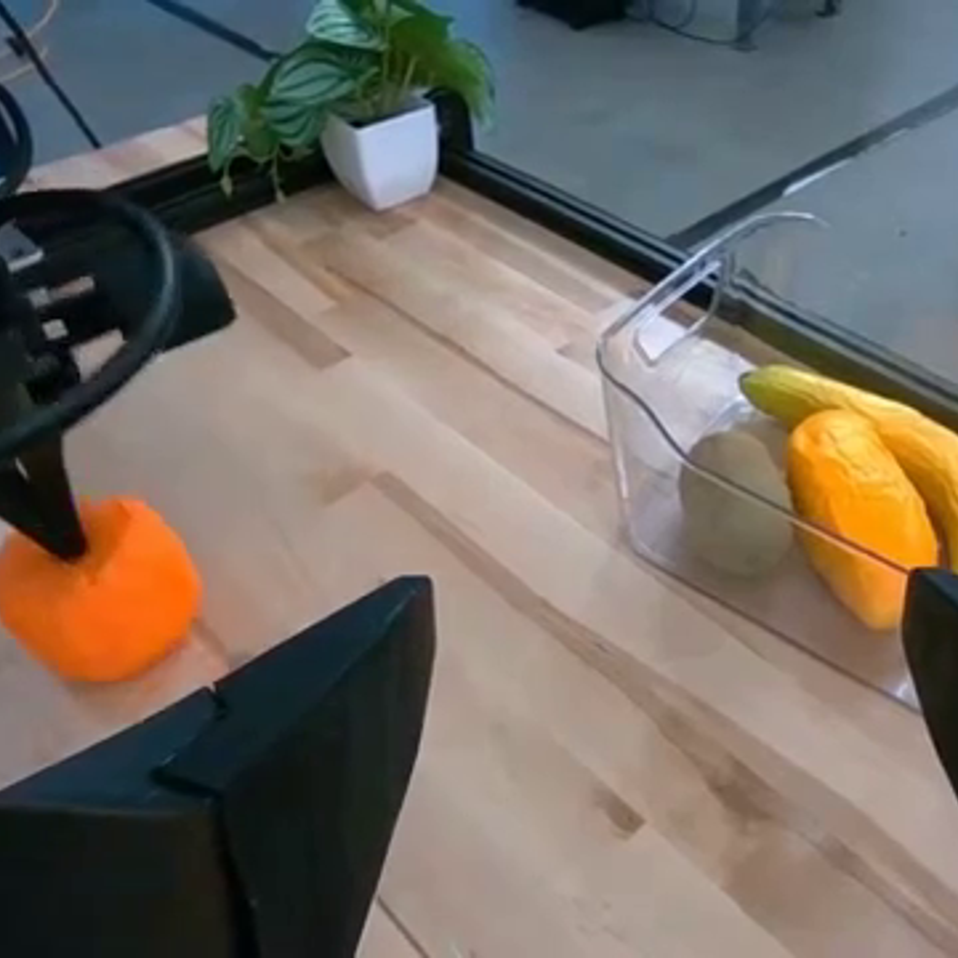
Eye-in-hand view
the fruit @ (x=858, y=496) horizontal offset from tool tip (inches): 4 to the right
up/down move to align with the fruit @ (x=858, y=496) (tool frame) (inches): 3 down
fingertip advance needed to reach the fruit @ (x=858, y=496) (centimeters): 25
